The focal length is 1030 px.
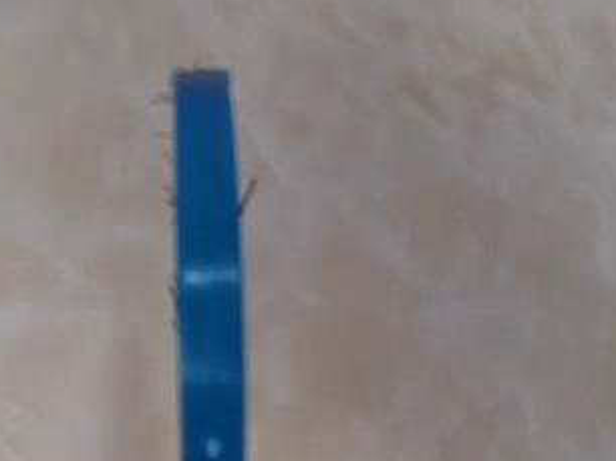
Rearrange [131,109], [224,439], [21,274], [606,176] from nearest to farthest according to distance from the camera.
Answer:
[224,439], [21,274], [131,109], [606,176]

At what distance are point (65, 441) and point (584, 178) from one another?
21.1cm

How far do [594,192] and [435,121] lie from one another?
0.070 metres

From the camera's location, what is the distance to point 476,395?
0.344 meters

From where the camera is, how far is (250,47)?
33.8 centimetres

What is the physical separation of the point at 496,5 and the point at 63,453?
0.225 meters

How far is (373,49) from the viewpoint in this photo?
0.356 meters

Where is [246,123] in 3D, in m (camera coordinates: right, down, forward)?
(-0.020, -0.035, 0.332)

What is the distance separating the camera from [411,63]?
36.1cm

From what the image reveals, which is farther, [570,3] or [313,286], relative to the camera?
[570,3]

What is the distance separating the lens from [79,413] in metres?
0.293

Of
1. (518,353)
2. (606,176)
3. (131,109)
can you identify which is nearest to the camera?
(131,109)

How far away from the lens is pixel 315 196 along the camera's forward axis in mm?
336

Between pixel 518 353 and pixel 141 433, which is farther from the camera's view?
pixel 518 353

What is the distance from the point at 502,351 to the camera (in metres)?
0.351

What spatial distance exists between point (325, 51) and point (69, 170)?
0.099 meters

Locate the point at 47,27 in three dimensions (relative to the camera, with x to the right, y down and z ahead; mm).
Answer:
(-82, -64, 313)

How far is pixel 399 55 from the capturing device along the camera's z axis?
36.0 centimetres

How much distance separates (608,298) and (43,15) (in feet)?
0.732

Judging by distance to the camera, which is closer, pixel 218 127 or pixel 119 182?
pixel 218 127

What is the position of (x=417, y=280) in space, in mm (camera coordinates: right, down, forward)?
(37, 17, 344)

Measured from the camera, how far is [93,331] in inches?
11.79

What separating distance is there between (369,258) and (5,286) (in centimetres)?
11.8
